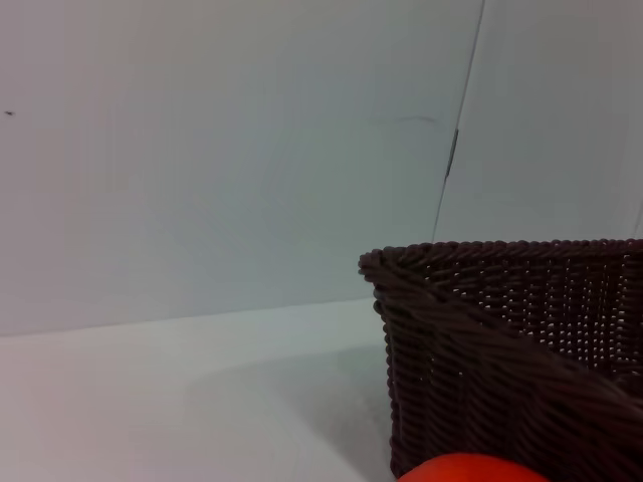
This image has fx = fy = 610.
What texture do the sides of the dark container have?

Woven, like wicker

i need the depth for the table at (152, 403)

It's 46.9 cm away.

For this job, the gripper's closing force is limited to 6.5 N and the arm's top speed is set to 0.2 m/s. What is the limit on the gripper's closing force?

The gripper's closing force is limited to 6.5 N.

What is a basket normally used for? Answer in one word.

Storage

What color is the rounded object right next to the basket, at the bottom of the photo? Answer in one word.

Red

Tell me which of the black basket at (502, 351) and point (283, 295) is more distant from the lens.

My answer is point (283, 295).

